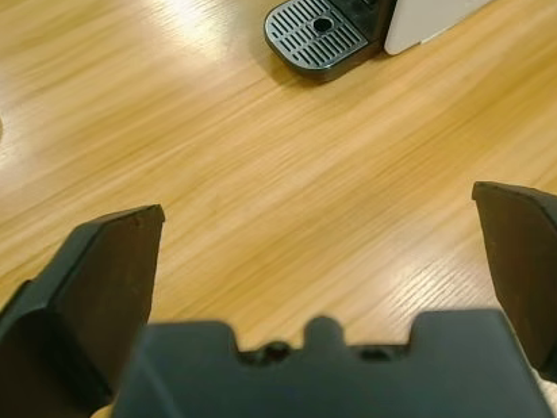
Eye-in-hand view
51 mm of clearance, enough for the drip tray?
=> no
